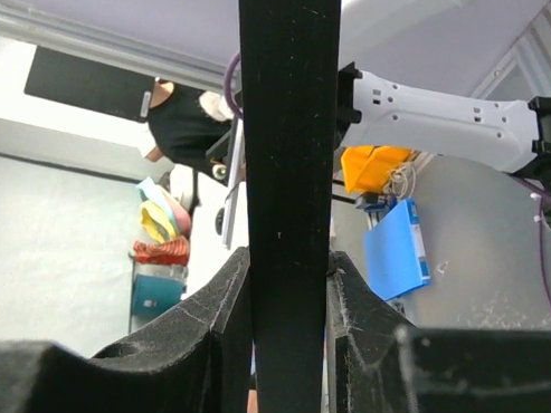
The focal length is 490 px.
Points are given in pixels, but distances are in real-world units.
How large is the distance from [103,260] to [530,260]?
2723 millimetres

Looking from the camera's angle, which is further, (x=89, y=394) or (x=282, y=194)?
(x=282, y=194)

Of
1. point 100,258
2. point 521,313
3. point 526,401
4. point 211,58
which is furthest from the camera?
point 100,258

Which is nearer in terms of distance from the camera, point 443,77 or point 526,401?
point 526,401

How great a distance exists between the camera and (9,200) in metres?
2.960

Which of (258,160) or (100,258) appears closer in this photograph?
(258,160)

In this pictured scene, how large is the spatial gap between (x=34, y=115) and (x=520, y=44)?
9.596ft

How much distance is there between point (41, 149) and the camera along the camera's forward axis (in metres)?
3.104

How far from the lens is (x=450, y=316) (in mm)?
773

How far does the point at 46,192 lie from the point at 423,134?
300.2 centimetres

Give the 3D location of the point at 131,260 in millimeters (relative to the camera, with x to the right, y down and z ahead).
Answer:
(-868, 328, 3035)

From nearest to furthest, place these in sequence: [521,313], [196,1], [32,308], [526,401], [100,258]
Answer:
[526,401] < [521,313] < [196,1] < [32,308] < [100,258]

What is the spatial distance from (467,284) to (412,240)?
15.8cm

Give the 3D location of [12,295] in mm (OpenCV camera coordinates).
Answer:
(-1399, 474, 2717)

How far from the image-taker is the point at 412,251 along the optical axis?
87.8 centimetres

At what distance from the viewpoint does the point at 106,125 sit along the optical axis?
123.04 inches

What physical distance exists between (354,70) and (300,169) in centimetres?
38.1

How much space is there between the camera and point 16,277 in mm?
2765

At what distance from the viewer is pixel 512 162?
48.6 cm

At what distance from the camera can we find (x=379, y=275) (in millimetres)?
989

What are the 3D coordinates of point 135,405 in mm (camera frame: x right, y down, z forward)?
(-14, 20, 51)

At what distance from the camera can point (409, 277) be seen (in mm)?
875

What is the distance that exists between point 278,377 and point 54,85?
0.998m
